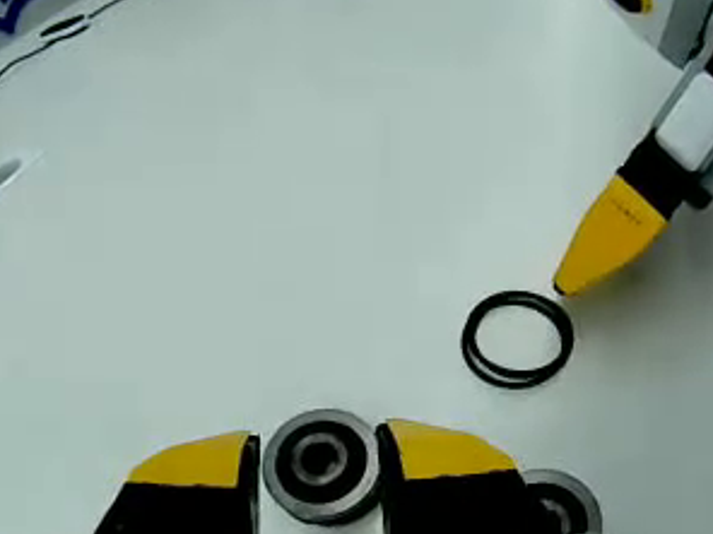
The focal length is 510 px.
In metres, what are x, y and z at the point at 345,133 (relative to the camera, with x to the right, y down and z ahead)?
(-0.007, -0.088, 0.327)

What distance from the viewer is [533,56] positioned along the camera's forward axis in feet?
1.18

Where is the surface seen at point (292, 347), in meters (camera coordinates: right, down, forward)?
(-0.028, 0.036, 0.222)

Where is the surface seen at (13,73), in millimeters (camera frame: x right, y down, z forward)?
(-536, -290, 623)

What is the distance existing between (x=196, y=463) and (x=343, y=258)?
163 mm

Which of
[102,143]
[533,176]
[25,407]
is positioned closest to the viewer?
[25,407]

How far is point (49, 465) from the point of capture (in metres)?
0.19

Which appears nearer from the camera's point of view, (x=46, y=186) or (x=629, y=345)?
(x=629, y=345)

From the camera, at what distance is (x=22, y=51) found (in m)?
0.70

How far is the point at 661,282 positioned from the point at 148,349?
245 millimetres

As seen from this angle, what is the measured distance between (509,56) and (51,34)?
0.77 metres

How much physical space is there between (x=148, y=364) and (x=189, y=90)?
0.29 meters

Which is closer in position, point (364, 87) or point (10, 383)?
point (10, 383)

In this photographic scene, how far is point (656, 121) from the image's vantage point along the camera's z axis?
0.525 feet

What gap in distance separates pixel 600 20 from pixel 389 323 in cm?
36.5

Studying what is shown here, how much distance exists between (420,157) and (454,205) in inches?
1.86

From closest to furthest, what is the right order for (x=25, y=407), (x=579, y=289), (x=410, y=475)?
(x=410, y=475) → (x=579, y=289) → (x=25, y=407)

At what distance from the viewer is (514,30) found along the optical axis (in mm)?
398

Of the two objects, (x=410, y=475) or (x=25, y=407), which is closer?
(x=410, y=475)

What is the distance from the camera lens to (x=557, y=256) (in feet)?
0.76

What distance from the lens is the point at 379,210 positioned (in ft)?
0.90

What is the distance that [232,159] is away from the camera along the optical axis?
1.083 feet

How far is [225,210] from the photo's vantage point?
29.5cm
